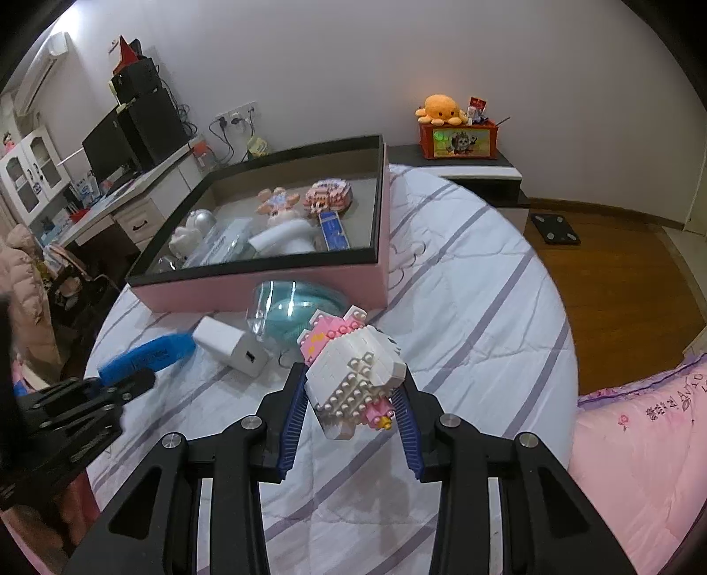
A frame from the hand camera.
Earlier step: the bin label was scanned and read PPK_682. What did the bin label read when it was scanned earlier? The bin label read PPK_682.
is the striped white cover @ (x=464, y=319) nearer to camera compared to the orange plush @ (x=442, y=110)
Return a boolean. True
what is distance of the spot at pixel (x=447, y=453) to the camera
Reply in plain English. Close to 6.6 centimetres.
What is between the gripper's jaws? The gripper has a white and pink object with a studded, brick-like surface between its jaws.
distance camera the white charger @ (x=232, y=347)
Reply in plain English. Estimated at 17.0 centimetres.
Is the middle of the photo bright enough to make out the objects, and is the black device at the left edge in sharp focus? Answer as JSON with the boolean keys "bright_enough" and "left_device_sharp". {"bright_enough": true, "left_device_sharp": false}
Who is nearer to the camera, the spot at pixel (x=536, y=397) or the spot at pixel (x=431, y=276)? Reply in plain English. I'd say the spot at pixel (x=536, y=397).
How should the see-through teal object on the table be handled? Gently, without squeezing hard
